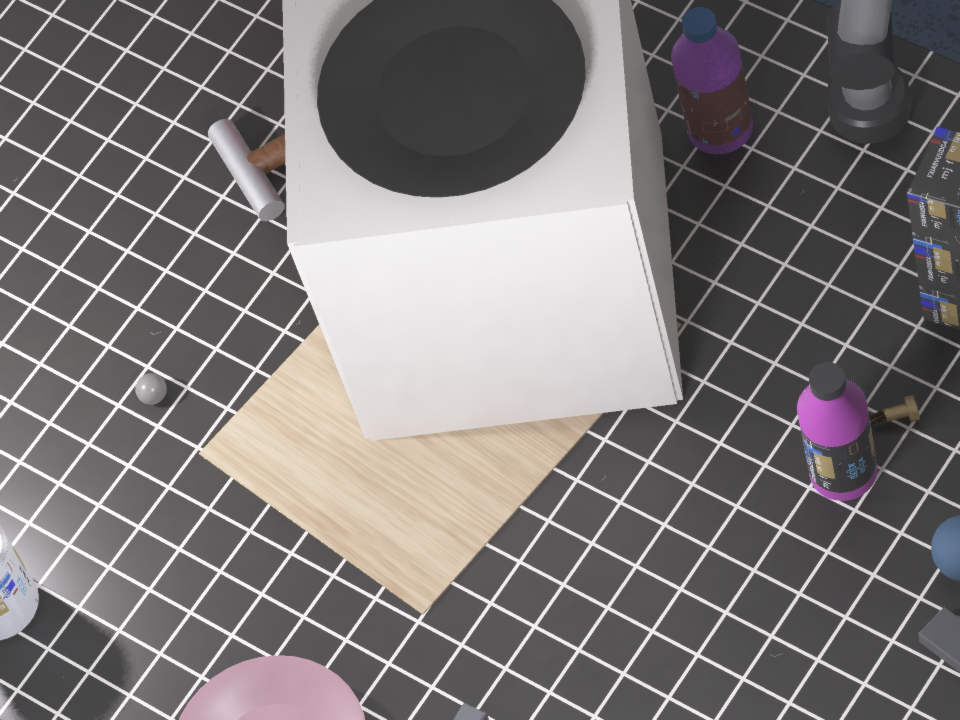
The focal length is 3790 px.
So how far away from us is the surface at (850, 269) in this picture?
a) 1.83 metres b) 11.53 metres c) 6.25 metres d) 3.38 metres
d
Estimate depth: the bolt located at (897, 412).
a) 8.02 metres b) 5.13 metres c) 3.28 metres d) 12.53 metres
c
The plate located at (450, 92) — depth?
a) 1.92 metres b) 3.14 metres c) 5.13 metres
b
